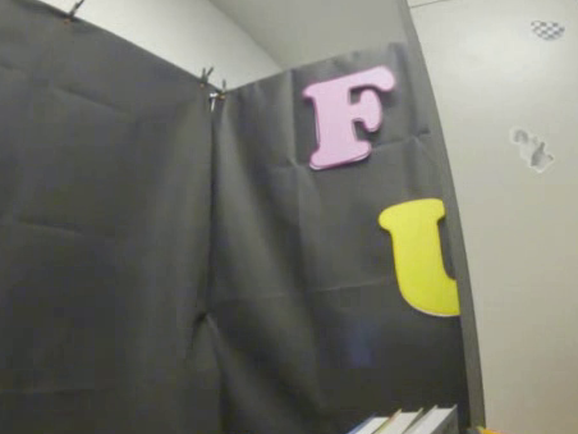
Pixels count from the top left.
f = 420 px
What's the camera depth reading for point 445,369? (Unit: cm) 82.5 cm
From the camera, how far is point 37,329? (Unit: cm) 70.7 cm
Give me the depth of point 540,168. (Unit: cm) 35.1 cm
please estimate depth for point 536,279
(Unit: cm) 33.4 cm
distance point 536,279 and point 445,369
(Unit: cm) 60.2 cm
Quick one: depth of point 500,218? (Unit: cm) 36.4 cm
